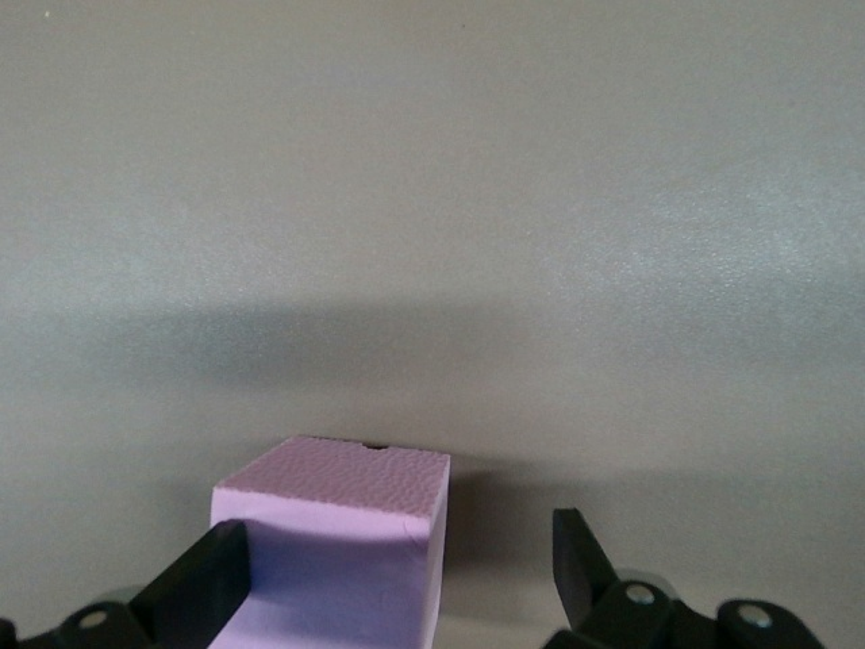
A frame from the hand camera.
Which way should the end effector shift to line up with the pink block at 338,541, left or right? Left
